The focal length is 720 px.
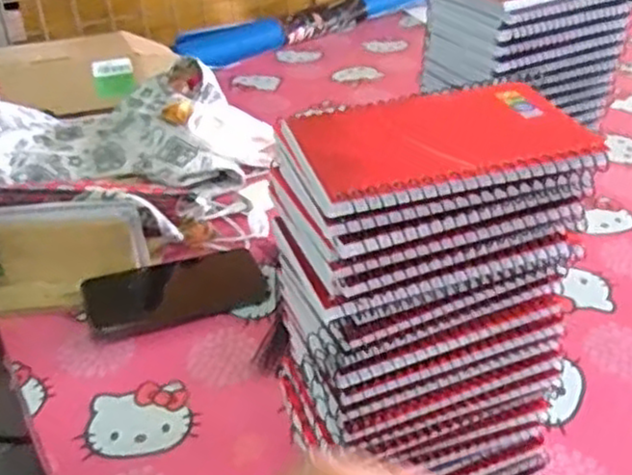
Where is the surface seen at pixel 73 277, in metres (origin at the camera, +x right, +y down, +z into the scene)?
(-0.227, 0.038, 0.685)

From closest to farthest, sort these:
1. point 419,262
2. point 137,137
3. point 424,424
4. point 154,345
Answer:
point 419,262 → point 424,424 → point 154,345 → point 137,137

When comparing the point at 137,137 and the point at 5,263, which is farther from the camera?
the point at 137,137

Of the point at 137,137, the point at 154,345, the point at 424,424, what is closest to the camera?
the point at 424,424

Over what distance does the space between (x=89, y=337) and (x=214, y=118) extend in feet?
1.01

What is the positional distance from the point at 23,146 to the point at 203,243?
25.8 centimetres

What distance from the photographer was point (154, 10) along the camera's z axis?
125.8 centimetres

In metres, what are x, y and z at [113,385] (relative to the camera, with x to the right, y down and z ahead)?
(-0.168, 0.123, 0.604)

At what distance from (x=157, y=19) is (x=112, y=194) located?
0.70 metres

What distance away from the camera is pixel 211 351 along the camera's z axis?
2.087 ft

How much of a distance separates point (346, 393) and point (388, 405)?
2.6 cm

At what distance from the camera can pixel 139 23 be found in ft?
4.13

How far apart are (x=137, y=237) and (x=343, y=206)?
43.1cm

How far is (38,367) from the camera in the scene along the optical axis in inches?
24.64

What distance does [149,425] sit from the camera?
22.31 inches

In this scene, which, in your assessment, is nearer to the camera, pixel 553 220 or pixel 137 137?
pixel 553 220

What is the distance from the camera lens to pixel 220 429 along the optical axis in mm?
559

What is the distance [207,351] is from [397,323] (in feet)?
1.05

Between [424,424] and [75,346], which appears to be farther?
[75,346]

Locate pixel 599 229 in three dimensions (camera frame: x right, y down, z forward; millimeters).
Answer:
(298, -8, 758)

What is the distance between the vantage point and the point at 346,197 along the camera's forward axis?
0.30 meters

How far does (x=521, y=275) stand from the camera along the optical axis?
0.37m

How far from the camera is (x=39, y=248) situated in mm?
678
